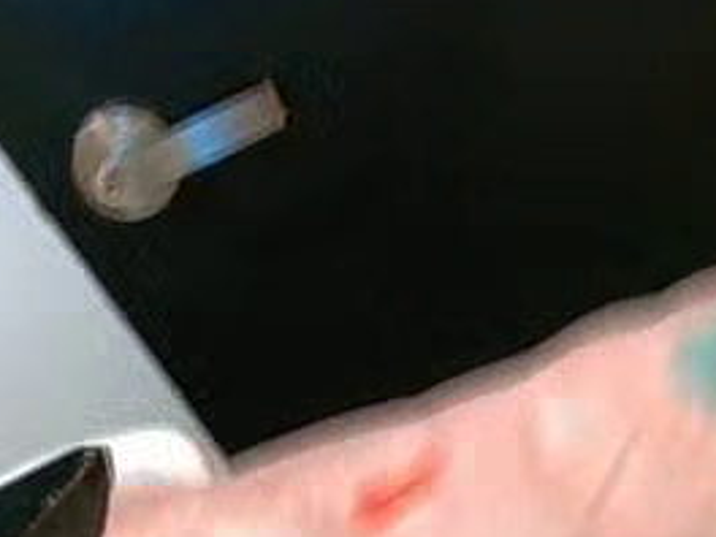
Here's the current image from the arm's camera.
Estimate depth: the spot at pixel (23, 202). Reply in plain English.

The spot at pixel (23, 202) sits 809 millimetres from the camera.

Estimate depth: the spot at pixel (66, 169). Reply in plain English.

The spot at pixel (66, 169) sits 723 millimetres from the camera.

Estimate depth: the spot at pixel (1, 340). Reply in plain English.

The spot at pixel (1, 340) sits 850 millimetres from the camera.

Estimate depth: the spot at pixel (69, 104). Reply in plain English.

The spot at pixel (69, 104) sits 706 millimetres from the camera.

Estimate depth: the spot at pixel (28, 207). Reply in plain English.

The spot at pixel (28, 207) sits 810 millimetres from the camera.

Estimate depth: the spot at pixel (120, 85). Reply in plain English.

The spot at pixel (120, 85) sits 700 millimetres from the camera.

